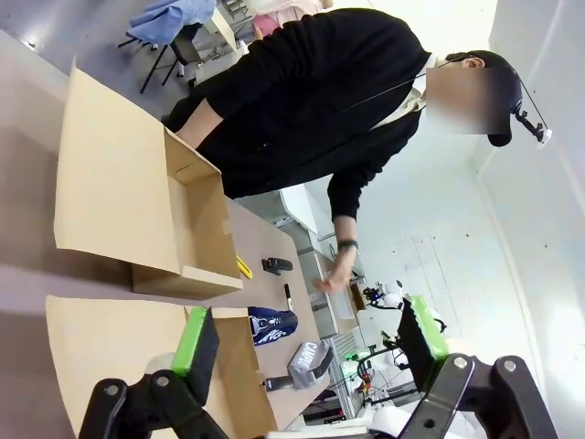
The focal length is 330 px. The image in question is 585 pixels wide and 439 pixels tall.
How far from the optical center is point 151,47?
2.23 meters

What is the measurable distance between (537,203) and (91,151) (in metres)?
3.29

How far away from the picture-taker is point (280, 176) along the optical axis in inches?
34.57

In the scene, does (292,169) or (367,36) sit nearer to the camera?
(367,36)

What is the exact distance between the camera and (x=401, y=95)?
72.6 centimetres

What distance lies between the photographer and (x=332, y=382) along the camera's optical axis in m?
2.00

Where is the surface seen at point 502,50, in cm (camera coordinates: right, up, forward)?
(189.8, 156.9, 228.3)

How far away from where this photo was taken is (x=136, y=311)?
11.71 inches

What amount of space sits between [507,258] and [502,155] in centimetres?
112.0

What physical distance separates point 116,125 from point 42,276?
19.8cm

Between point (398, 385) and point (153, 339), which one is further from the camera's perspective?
point (398, 385)

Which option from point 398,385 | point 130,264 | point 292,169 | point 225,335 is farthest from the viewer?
point 398,385

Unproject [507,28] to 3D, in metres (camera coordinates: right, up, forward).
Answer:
(1.863, 1.691, 2.076)

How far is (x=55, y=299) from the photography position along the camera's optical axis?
0.21 metres

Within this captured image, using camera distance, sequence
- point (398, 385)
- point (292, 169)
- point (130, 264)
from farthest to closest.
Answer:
point (398, 385)
point (292, 169)
point (130, 264)

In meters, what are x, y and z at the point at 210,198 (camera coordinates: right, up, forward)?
(-0.156, 0.049, 0.620)

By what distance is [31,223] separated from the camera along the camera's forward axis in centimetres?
29.0

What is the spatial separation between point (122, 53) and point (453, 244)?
359.6 cm

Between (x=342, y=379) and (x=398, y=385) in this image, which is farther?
(x=398, y=385)

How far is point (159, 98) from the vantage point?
2172 mm

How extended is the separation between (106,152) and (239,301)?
47.2 centimetres

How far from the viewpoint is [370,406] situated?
2236 mm

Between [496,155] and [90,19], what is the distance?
3795mm
